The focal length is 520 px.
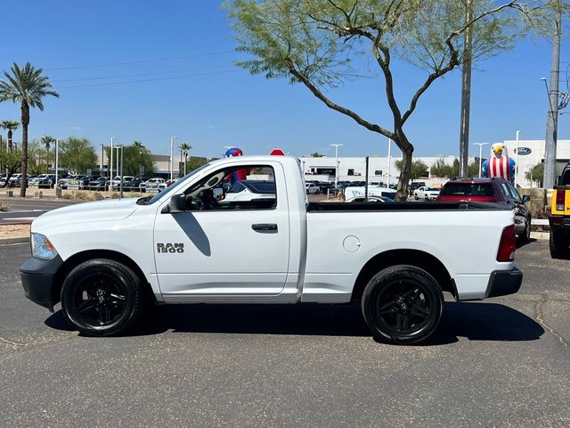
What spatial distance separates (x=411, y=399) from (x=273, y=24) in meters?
12.1

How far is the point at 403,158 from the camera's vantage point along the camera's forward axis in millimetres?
14180

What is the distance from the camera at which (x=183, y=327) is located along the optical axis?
5723mm

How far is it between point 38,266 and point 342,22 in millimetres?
10774

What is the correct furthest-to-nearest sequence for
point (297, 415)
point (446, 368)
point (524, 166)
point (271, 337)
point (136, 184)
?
point (524, 166) > point (136, 184) > point (271, 337) > point (446, 368) > point (297, 415)

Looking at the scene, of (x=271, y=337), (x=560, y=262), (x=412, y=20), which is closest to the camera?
(x=271, y=337)

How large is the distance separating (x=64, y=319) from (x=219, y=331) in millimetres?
1862

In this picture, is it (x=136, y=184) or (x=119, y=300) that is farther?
(x=136, y=184)

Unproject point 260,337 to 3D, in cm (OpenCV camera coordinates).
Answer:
(-25, 127, 539)

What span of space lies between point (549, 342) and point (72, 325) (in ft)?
16.5

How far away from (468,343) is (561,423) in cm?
174

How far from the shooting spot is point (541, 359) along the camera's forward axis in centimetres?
482

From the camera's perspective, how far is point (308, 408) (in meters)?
3.75

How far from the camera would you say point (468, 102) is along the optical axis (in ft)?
56.8

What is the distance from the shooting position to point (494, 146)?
16172 millimetres

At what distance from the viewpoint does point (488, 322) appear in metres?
6.11

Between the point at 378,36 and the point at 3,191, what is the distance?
50.7 metres

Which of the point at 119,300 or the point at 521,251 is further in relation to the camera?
the point at 521,251

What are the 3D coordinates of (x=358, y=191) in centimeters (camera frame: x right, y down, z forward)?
(354, -110, 2519)

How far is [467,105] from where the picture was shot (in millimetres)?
17375

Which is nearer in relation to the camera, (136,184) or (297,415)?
(297,415)

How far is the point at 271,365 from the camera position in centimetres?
460

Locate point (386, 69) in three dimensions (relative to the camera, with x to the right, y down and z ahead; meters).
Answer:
(2.58, -3.68, 13.34)
